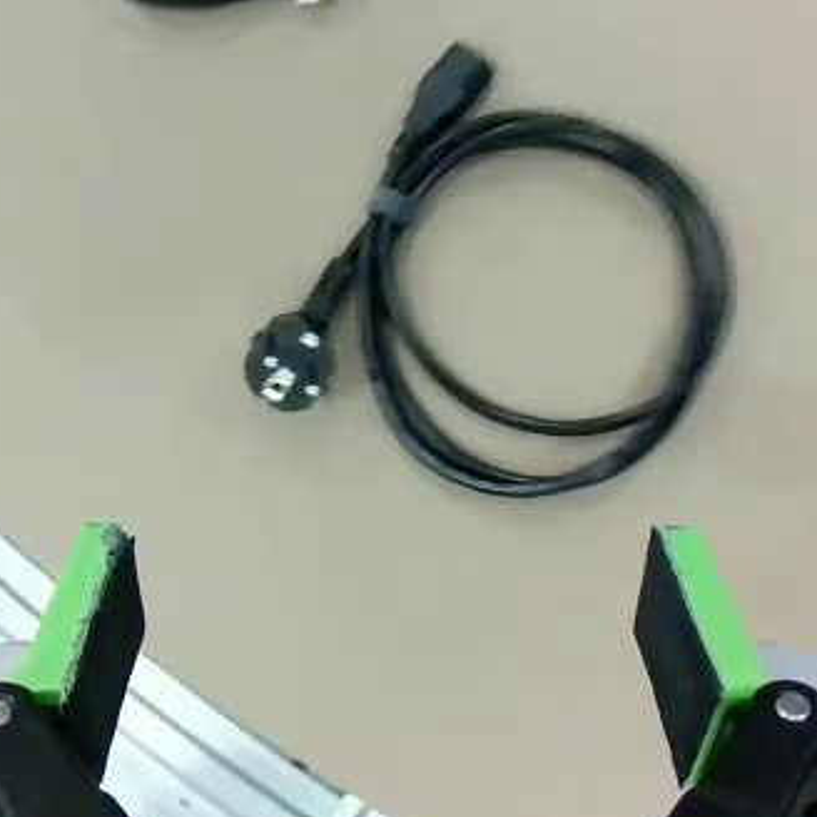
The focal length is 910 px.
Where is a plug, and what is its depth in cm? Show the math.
Pixel: (290, 357)
Edges: (259, 396), (322, 332)
Apparent size = √((322 - 259)² + (396 - 332)²) = 90 px
Physical size ≈ 3.5 cm
Distance from the camera = focal length × physical size / apparent size = 910 × 3.5 / 90 = 35.4 cm
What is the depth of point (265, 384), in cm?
35.1
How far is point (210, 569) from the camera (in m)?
0.386
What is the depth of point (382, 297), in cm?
37.6
